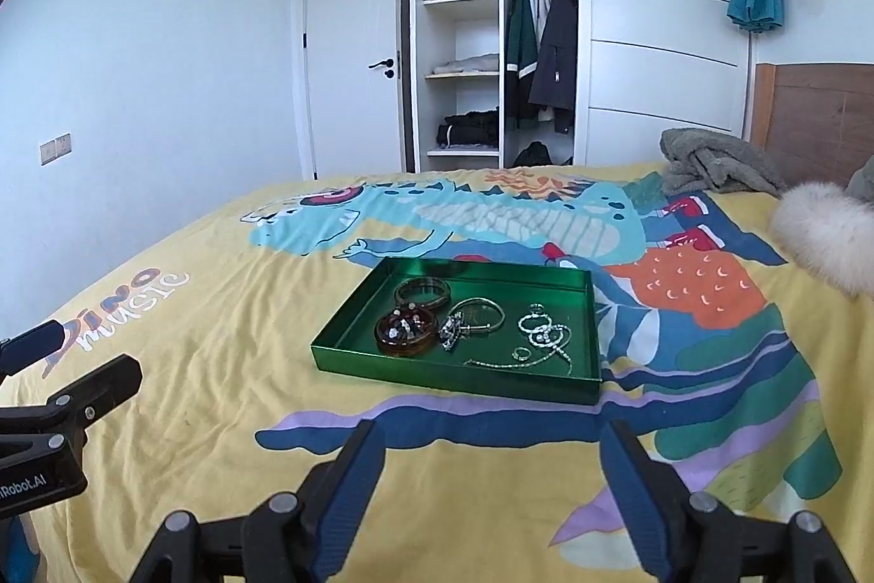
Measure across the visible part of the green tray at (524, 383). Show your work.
True span ~ 31.0 cm
Opposite edges: (334, 315), (596, 338)
Span in pixels = sqrt((596 - 334)**2 + (338 - 315)**2) = 263 px
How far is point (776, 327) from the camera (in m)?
0.345
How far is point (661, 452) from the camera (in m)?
0.300
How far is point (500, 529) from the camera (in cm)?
25.6
